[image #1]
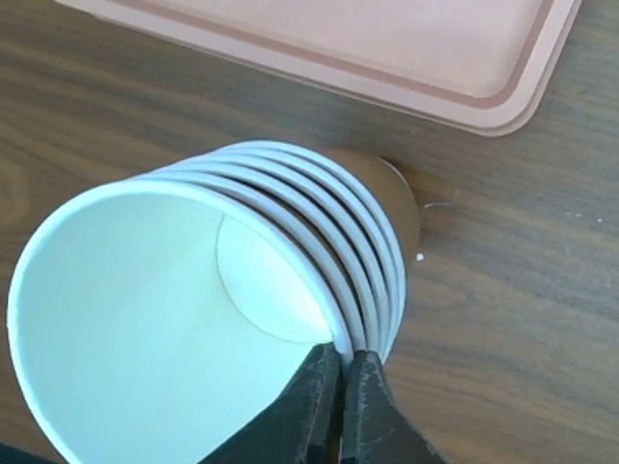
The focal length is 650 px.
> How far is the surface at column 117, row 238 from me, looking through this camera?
6.6 inches
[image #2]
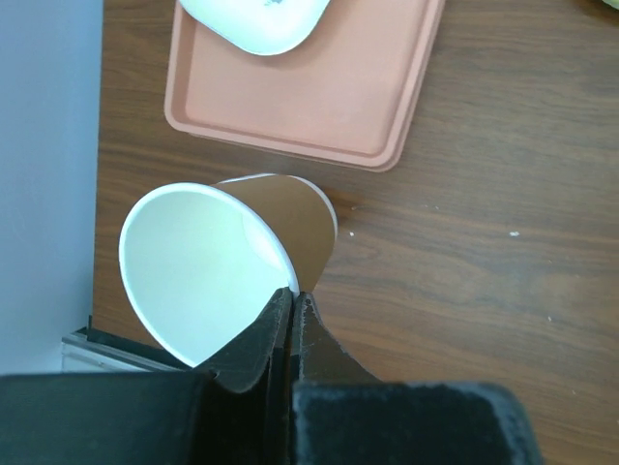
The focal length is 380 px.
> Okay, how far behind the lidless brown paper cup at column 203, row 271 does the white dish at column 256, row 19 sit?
4.8 inches
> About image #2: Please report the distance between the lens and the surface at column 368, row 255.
15.1 inches
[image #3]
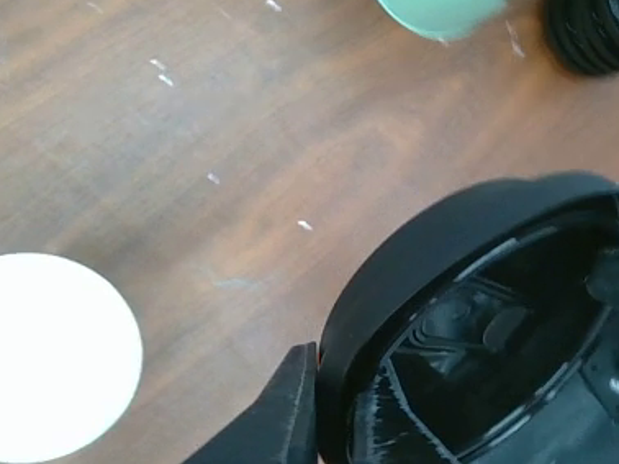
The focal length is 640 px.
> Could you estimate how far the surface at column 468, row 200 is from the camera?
5.0 inches
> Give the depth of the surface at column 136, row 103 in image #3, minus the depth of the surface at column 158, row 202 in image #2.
9.2 inches
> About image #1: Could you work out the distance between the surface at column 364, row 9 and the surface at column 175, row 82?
4.1 inches
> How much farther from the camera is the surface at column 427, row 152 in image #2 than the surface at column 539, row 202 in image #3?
9.3 inches
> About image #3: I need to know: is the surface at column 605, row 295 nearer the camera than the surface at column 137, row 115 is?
yes
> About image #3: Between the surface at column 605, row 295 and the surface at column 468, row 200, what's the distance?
1.7 inches
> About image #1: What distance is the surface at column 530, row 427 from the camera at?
12.4 inches
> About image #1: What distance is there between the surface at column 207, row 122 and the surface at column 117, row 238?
6.7 inches
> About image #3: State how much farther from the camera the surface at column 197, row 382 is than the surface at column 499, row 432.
9.0 inches
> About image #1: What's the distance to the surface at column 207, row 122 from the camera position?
13.0 inches
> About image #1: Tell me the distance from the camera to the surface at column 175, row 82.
13.0 inches
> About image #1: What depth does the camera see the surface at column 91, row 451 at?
6.3 inches
